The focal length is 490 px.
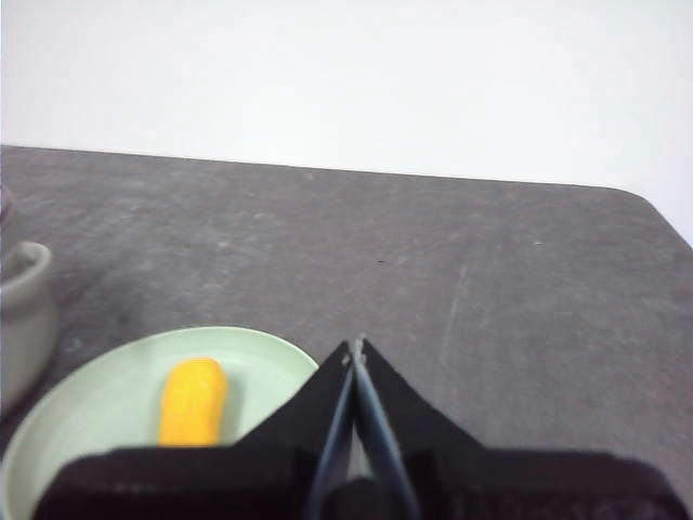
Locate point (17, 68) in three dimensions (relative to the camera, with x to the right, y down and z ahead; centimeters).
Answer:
(-54.8, -30.9, 79.1)

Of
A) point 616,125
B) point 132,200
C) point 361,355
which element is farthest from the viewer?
point 616,125

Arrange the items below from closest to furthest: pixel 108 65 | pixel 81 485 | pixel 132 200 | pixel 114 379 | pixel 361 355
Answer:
pixel 81 485, pixel 361 355, pixel 114 379, pixel 132 200, pixel 108 65

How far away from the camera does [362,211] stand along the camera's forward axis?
668mm

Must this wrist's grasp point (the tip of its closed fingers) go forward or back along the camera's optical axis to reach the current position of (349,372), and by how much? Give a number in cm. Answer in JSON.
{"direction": "back", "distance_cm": 2.5}

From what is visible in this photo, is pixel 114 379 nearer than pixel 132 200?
Yes

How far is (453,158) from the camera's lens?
781mm

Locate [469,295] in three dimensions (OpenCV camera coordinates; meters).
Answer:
(0.117, 0.037, 0.498)

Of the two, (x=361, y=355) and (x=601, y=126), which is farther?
(x=601, y=126)

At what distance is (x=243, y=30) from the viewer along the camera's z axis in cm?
72.2

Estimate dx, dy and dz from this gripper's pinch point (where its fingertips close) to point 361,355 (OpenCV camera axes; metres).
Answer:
(0.002, -0.002, -0.015)

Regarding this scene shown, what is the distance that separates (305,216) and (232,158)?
255 mm

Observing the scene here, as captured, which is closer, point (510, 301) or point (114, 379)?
point (114, 379)

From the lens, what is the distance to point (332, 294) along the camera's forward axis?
1.620ft

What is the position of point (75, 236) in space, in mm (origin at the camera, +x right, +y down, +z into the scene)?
(-332, -26, 582)

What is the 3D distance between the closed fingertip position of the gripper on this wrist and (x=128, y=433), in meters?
0.271

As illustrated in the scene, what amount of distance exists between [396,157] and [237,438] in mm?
559

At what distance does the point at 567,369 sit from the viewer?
408 millimetres

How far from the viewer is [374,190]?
29.06 inches

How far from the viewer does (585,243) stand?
607 millimetres

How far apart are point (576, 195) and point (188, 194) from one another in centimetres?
57.3

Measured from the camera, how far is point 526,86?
710 mm

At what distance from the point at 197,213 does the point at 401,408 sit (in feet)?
1.971

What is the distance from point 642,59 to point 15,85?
965 mm

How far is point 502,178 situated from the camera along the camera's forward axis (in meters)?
0.787

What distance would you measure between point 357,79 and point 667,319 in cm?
51.4

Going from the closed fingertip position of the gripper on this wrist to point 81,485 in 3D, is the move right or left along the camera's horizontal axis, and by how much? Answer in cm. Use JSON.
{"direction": "left", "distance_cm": 2.9}
